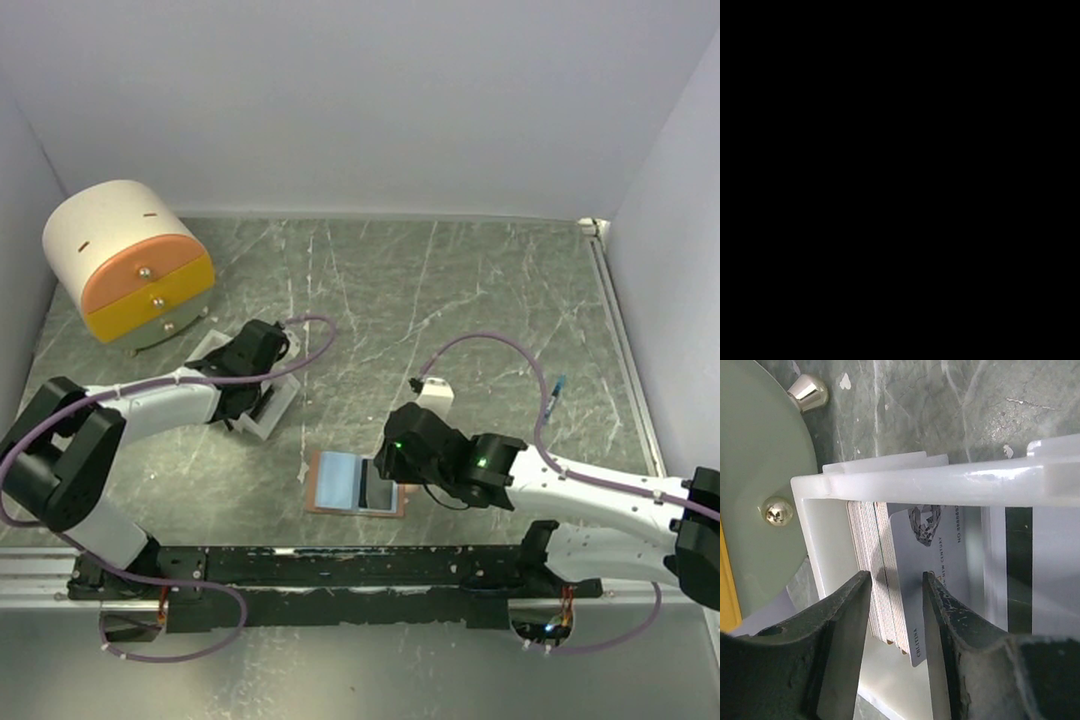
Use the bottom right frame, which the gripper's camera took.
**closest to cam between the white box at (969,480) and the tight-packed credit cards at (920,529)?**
the white box

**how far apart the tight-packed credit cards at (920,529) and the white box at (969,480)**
About 5.7 cm, straight-line.

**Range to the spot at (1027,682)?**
Roughly 3.0 cm from the viewpoint.

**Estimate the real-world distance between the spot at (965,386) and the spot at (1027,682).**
I get 15.1 cm.

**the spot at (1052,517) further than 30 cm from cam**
No

